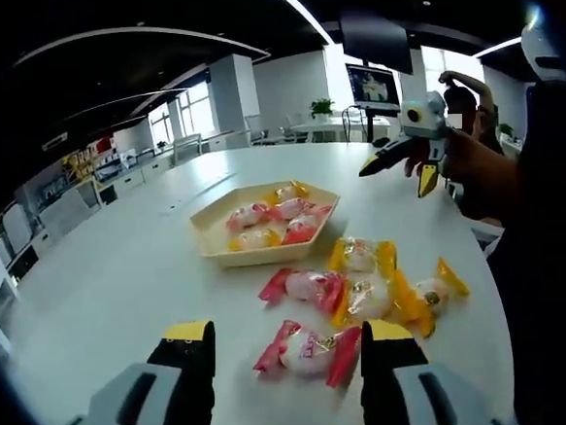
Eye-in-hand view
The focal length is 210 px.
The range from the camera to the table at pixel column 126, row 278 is 0.2 meters.
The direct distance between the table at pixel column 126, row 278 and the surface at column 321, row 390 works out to 0.3 meters.
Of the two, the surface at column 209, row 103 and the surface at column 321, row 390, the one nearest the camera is the surface at column 321, row 390.
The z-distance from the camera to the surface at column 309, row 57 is 3.6 meters.
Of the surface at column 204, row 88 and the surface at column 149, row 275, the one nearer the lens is the surface at column 149, row 275.
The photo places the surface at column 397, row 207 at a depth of 0.3 meters.
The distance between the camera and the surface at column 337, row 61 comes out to 3.5 meters.
